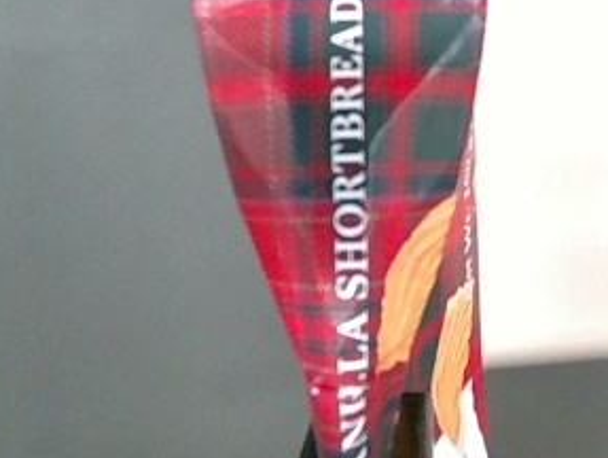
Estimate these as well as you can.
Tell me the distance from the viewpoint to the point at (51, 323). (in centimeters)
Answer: About 44.2 centimeters.
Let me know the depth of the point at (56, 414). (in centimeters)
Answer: It's roughly 45.3 centimeters from the lens.
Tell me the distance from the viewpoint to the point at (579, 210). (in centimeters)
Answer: It's about 42.8 centimeters away.
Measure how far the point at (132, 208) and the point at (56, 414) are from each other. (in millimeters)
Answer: Close to 116 millimeters.
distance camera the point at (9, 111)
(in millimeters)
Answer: It's roughly 414 millimeters from the lens.
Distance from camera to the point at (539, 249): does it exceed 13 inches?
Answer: yes
